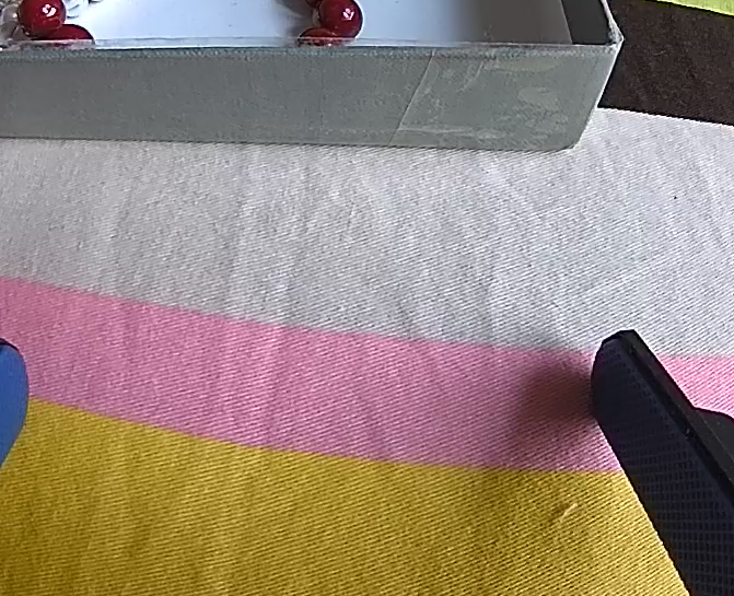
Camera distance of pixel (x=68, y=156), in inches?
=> 5.2 inches
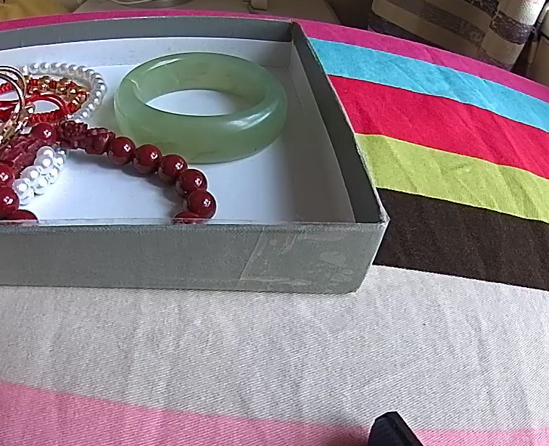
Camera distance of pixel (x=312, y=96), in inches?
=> 8.3 inches
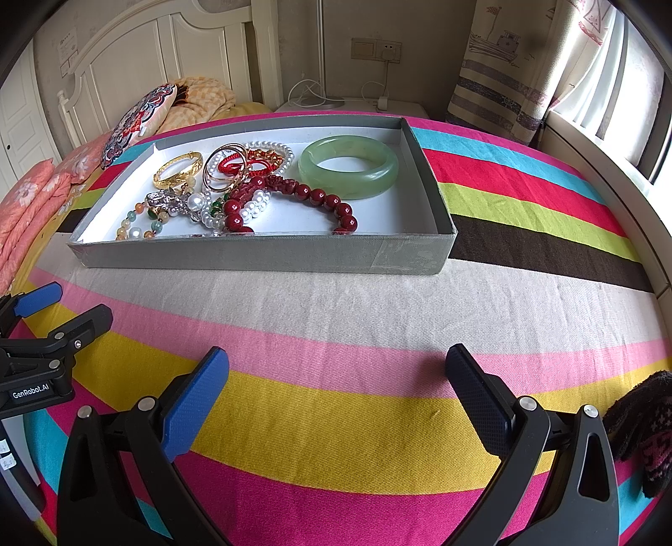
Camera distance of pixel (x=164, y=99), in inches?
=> 19.6 inches
